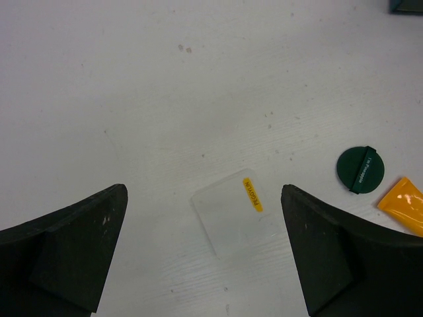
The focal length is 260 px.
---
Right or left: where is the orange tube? Right.
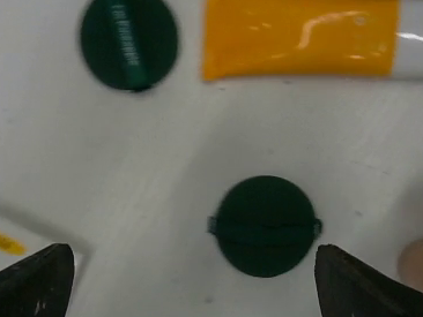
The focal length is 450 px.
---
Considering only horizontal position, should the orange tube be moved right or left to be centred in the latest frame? Left.
